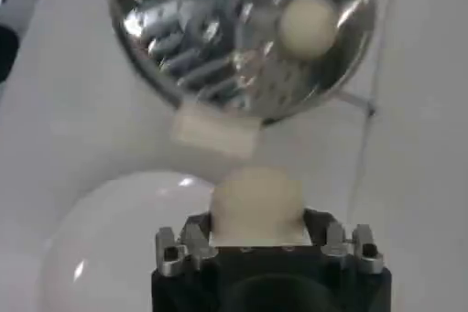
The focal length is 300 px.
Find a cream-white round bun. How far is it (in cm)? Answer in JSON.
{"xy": [308, 26], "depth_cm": 35.8}
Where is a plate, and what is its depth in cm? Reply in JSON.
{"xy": [100, 258], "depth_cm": 43.8}
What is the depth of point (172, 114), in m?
0.49
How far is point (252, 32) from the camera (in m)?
0.38
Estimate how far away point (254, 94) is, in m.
0.37
